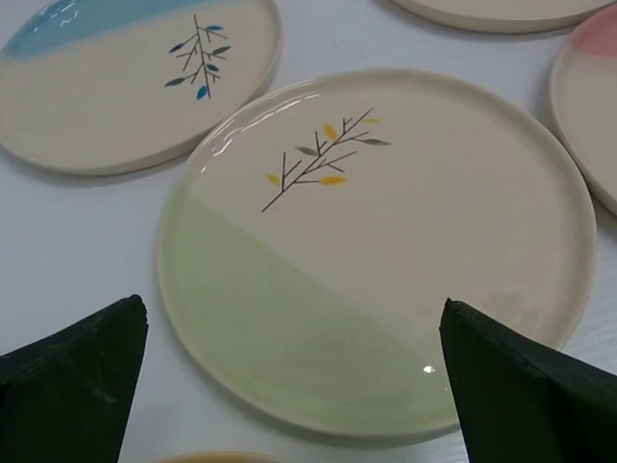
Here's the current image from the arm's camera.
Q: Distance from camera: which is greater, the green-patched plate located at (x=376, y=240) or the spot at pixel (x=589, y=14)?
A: spot at pixel (x=589, y=14)
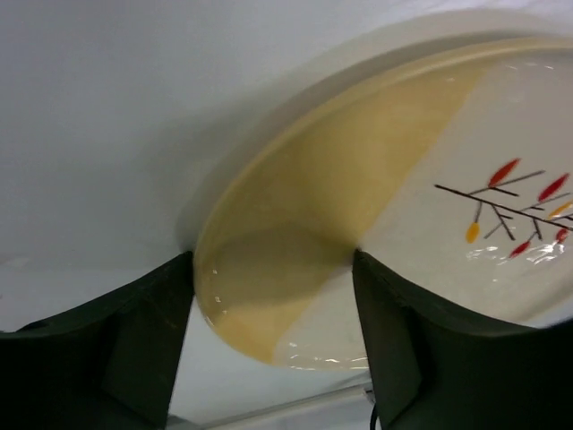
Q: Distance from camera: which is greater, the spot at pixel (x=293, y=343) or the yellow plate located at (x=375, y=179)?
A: spot at pixel (x=293, y=343)
